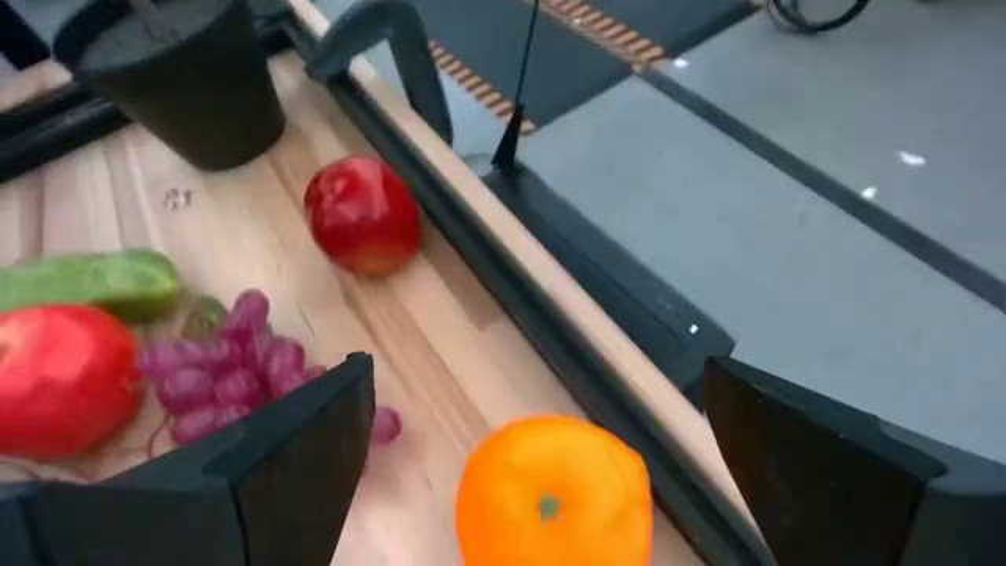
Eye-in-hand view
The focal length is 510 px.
- If you kept only the pixel columns with index above width / 2, would the cucumber still be visible?
- No.
- If a sheet slid horizontally across the camera's lens and covered the cucumber before the orange located at [554, 491], which side did it come in from, left or right?
- Left.
- If both were the same real size, which would look smaller in the photo: the orange located at [554, 491] or the red apple?
- The red apple.
- Consider two statements: the grapes located at [220, 373] is to the right of the orange located at [554, 491], and the grapes located at [220, 373] is to the left of the orange located at [554, 491]. Which statement holds, the second claim or the first claim?
- The second claim.
